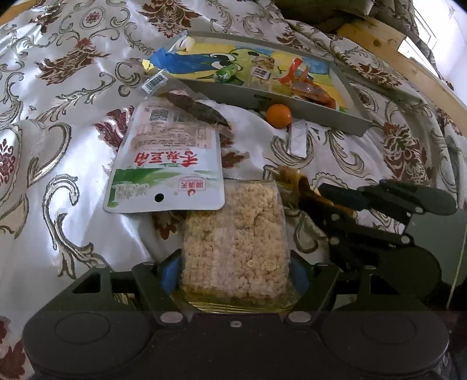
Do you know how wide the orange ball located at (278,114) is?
1.3 in
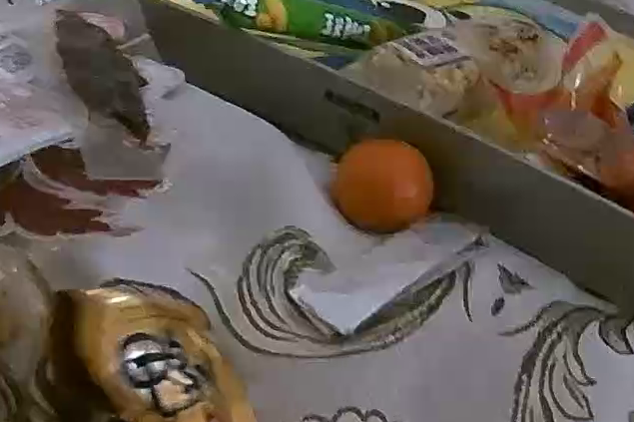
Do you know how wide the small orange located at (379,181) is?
1.3 in
